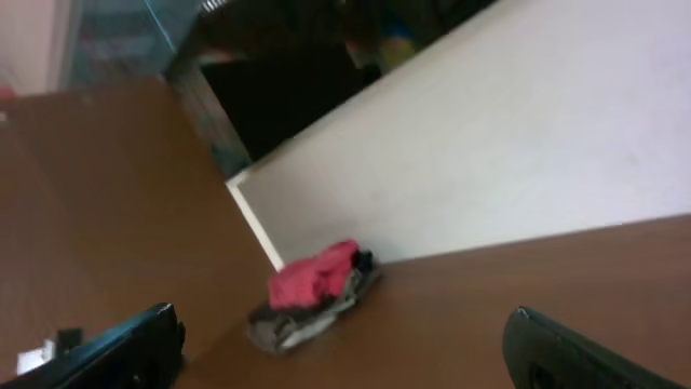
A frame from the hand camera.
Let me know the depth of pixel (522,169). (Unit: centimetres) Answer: 60.4 centimetres or so.
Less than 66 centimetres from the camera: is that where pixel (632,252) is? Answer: yes
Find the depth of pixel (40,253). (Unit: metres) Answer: Its depth is about 0.808 metres.
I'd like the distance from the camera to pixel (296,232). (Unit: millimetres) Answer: Estimated at 1050 millimetres.
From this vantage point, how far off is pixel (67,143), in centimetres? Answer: Looks like 89.2 centimetres.
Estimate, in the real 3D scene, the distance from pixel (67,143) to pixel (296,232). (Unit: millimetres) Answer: It's about 641 millimetres.
